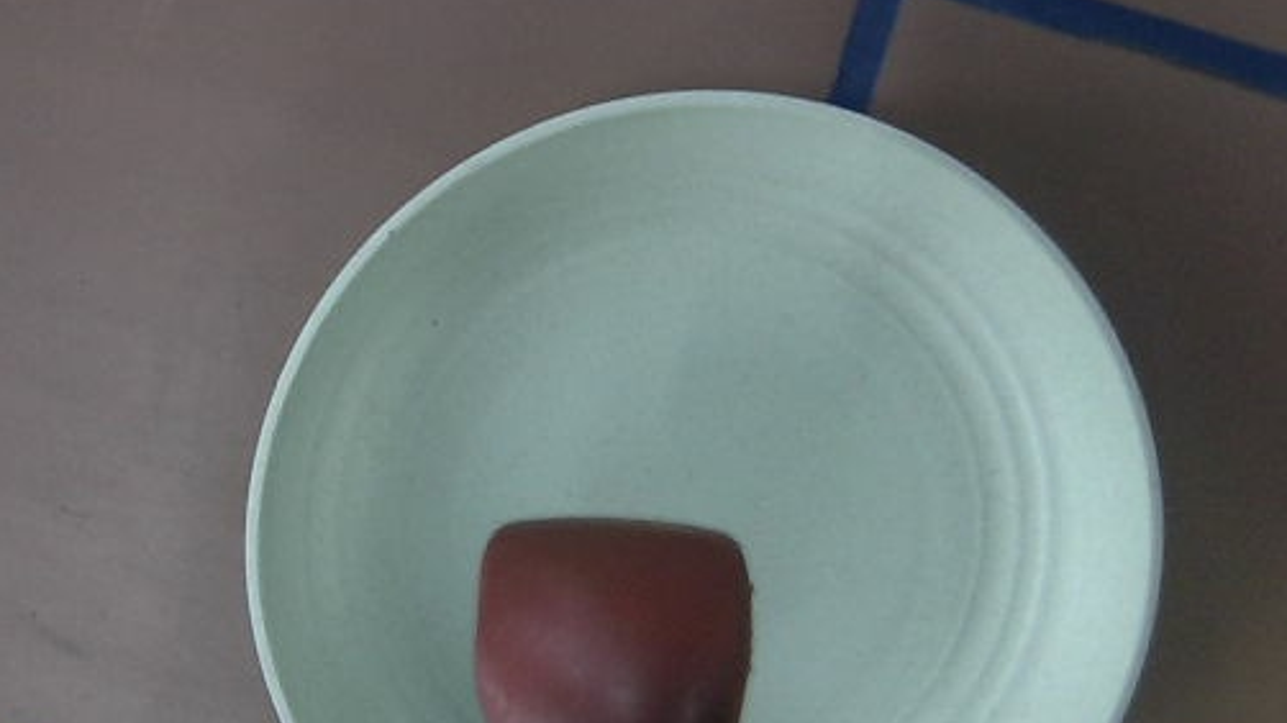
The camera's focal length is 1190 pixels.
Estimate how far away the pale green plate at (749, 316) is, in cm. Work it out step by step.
Actual span ≈ 19.7 cm
Edge pixels: (259, 449), (1158, 552)
Apparent span = √((1158 - 259)² + (552 - 449)²) = 905 px
Depth = focal length · actual span / apparent span = 1190 · 19.7 / 905 = 25.9 cm
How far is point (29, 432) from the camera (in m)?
0.283
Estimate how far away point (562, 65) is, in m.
0.274
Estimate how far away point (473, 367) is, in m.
0.277
